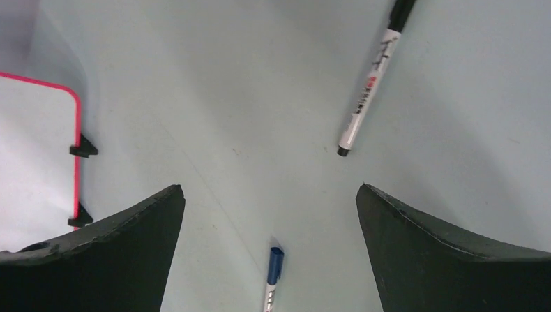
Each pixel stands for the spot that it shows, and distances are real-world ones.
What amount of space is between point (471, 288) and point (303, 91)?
8.51 inches

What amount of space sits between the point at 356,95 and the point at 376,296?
17.3cm

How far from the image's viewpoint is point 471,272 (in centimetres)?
6.3

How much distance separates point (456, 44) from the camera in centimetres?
19.4

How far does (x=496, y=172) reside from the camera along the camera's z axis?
0.195 m

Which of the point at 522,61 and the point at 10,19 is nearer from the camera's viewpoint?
the point at 522,61

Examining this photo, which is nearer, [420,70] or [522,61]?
[522,61]

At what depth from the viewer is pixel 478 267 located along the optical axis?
0.061m

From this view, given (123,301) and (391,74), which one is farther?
(391,74)

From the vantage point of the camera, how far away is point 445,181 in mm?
213

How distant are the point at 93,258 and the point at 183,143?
30.5 centimetres

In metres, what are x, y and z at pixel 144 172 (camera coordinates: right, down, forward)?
(-0.191, 0.023, 0.431)

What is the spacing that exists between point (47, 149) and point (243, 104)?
0.382m

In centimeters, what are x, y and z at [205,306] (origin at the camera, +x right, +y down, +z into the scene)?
(-9.7, 20.8, 41.1)

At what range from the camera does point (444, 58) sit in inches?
7.83

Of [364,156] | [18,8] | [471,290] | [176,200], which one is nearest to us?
[471,290]

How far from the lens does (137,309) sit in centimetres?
9.6

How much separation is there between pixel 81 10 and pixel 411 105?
0.490 meters

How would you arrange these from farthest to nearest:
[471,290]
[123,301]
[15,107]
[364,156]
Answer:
[15,107]
[364,156]
[123,301]
[471,290]

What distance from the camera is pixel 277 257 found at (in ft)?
1.011

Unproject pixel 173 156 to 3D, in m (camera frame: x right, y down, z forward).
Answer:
(-0.132, 0.001, 0.384)

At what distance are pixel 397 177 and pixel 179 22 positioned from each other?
0.913 feet

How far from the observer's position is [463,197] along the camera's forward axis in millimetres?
209
